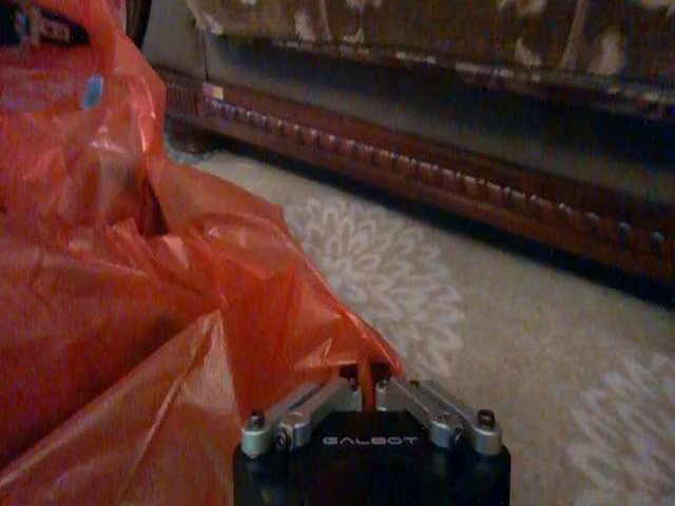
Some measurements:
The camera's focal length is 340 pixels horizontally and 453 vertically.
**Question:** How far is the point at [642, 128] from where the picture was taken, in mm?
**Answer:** It's 455 mm away.

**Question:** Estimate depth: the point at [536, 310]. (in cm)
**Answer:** Somewhere near 57.5 cm.

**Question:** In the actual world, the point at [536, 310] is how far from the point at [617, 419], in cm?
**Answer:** Best guess: 16.0 cm.

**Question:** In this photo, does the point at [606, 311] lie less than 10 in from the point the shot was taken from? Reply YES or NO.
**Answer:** NO

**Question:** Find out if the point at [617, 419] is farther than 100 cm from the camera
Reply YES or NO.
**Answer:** NO

